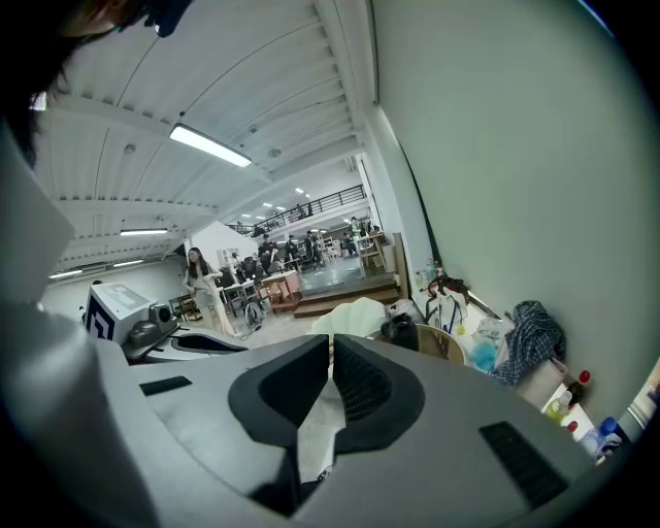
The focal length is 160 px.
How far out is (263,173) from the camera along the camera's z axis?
8.659 ft

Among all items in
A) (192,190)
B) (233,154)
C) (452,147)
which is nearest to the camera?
(452,147)

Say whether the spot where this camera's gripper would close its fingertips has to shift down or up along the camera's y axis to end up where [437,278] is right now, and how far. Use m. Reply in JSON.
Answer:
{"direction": "down", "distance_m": 0.111}

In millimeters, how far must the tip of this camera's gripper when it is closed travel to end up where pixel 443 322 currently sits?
1163

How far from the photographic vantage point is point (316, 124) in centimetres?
187.7

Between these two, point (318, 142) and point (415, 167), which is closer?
point (415, 167)

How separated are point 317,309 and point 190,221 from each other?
4.46 m

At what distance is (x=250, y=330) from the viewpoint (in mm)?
2536

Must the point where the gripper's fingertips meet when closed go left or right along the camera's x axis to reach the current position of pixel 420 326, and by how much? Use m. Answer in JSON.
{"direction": "right", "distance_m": 0.554}

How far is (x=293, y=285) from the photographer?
122.50 inches

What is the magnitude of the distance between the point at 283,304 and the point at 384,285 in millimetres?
2068

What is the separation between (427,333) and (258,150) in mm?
3077

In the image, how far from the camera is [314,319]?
8.113 feet

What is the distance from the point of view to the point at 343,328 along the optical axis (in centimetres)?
147.8

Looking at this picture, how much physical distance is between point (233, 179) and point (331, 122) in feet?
7.02

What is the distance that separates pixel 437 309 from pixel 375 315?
481 millimetres

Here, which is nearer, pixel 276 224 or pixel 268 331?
pixel 268 331

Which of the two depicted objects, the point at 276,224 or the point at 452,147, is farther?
the point at 276,224

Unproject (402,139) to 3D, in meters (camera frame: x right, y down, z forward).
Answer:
(0.712, -1.206, 1.252)

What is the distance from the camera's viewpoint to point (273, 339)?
208.4 cm

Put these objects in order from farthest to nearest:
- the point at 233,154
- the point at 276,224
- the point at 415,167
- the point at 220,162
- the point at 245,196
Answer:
1. the point at 276,224
2. the point at 245,196
3. the point at 220,162
4. the point at 233,154
5. the point at 415,167

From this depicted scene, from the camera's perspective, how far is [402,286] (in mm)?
2270

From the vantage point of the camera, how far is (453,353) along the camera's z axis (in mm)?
616

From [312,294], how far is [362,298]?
5.931 feet

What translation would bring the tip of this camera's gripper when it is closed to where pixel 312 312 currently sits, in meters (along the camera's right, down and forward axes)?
(-0.309, 0.854, 2.484)

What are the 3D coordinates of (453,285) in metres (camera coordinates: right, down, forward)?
(0.861, 0.177, 0.934)

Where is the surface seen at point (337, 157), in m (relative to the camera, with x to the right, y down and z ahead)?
(0.115, -1.872, 2.536)
